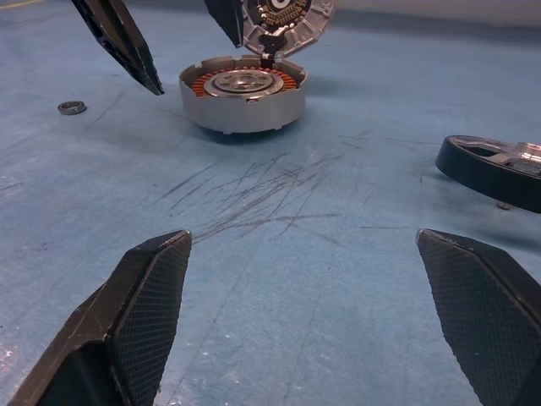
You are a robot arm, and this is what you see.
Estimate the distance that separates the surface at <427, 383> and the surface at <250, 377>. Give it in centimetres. about 6.4 centimetres
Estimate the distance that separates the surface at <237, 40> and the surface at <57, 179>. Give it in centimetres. about 15.7 centimetres
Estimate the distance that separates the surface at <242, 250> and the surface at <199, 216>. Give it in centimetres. about 3.5 centimetres
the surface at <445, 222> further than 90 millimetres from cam yes
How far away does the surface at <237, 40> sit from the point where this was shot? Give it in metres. about 0.243 metres
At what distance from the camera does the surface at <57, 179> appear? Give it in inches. about 8.2 inches
